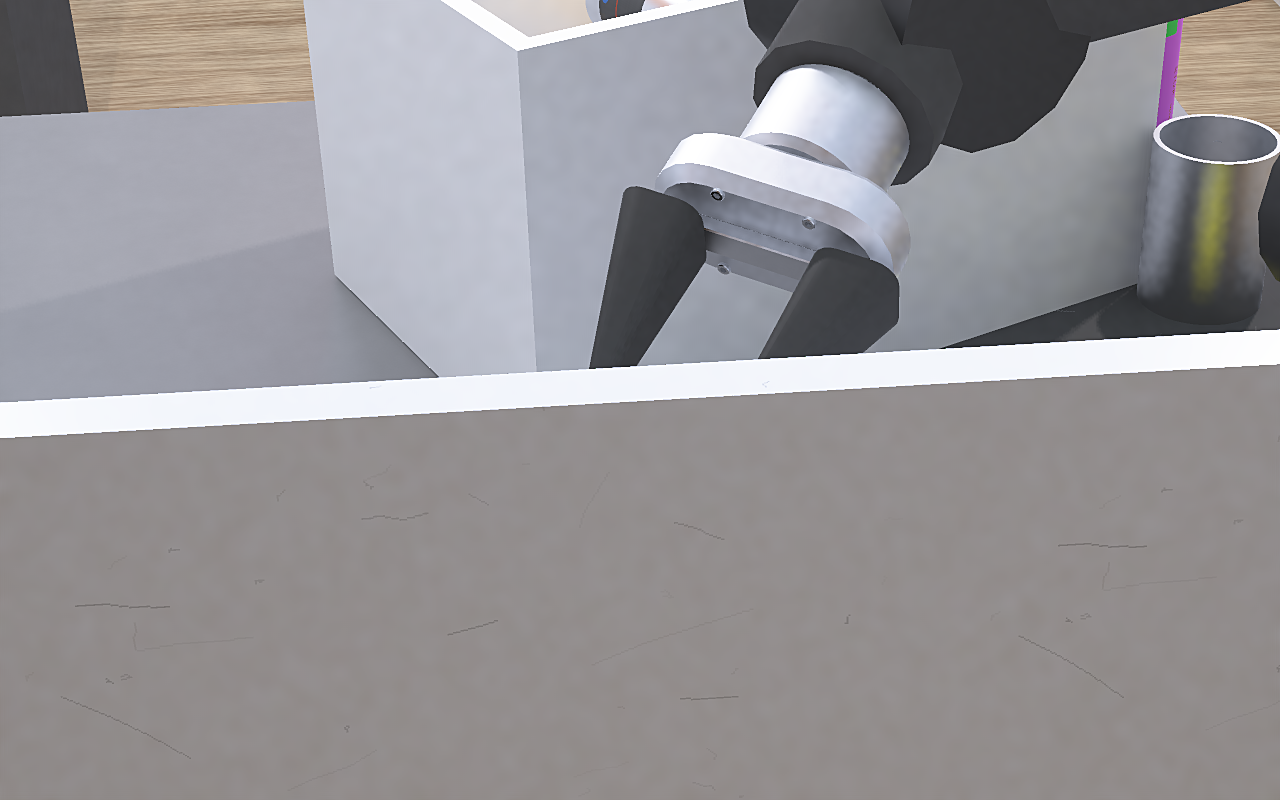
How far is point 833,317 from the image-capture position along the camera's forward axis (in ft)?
2.221

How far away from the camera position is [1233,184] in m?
1.078

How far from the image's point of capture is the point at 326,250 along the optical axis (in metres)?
1.232

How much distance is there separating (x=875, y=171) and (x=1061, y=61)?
10.2 centimetres

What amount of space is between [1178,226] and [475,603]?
60.7 cm

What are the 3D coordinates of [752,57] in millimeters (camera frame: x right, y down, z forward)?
(52, -159, 959)

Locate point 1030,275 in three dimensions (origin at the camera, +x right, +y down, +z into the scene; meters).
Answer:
(0.211, -0.067, 1.117)

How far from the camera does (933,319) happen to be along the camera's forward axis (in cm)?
109.4

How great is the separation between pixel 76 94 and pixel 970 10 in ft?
9.938

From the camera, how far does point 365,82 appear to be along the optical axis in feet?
3.503

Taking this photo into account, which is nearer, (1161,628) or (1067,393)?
(1067,393)

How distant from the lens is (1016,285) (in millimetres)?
1115

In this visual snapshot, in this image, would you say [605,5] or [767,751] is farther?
[605,5]

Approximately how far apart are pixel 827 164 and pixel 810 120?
0.057 feet

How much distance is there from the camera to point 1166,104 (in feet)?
4.294

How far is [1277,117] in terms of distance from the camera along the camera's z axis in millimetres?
3728
